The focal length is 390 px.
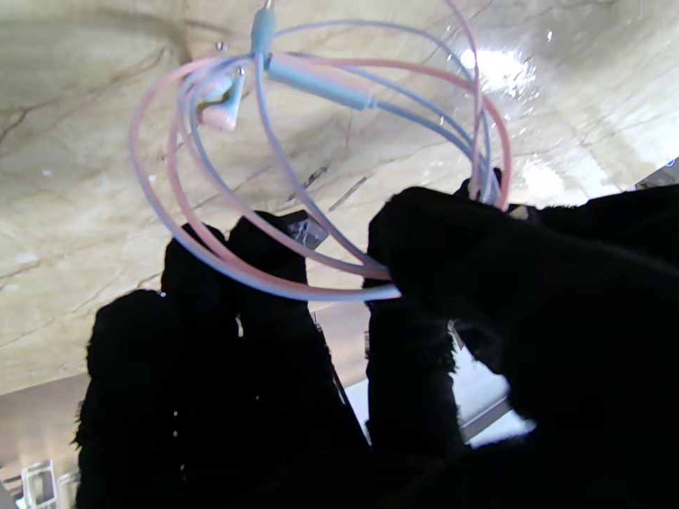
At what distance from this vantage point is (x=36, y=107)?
0.485ft

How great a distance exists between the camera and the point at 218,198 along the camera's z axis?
0.256 meters

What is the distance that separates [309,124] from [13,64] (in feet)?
0.471

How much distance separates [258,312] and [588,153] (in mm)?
543

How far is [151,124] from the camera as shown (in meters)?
0.180

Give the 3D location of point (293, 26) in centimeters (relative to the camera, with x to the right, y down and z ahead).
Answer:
(-2.1, -10.3, 17.2)

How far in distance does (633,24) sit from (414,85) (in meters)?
0.187

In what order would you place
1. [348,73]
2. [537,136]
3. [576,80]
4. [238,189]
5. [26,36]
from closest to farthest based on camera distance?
[26,36] < [348,73] < [238,189] < [576,80] < [537,136]

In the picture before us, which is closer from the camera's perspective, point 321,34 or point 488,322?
point 488,322

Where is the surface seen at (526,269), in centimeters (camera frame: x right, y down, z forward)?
(3.0, 0.2, 6.6)

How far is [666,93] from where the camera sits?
447mm

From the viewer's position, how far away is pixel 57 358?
36.2 cm

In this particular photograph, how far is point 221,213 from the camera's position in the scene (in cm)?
27.1

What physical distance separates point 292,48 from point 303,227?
0.160 m

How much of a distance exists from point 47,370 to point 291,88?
0.387 m

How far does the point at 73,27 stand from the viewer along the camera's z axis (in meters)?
0.131

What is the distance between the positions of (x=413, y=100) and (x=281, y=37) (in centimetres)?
10.9

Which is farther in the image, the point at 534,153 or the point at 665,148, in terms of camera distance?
the point at 665,148

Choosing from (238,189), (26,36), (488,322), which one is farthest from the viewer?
(238,189)

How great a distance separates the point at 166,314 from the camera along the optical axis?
9.5 cm

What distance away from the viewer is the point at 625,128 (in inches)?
19.24

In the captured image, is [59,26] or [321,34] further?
[321,34]

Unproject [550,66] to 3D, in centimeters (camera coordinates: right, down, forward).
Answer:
(15.5, -13.9, 29.7)
